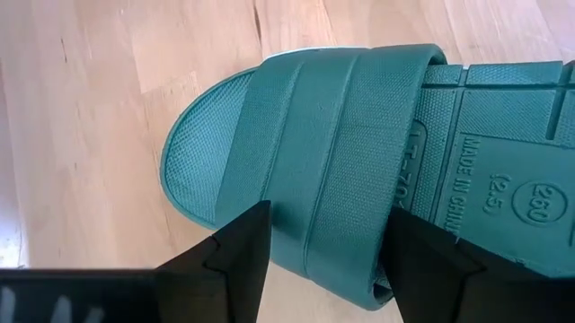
1. How far must I translate sideways so my jaws align with the strap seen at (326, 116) (centimetres)?
Right by 0.3 centimeters
2. Relative to the claw's center line in the wrist camera, how far up or down is the strap (centimetres)?
Up by 3.5 centimeters
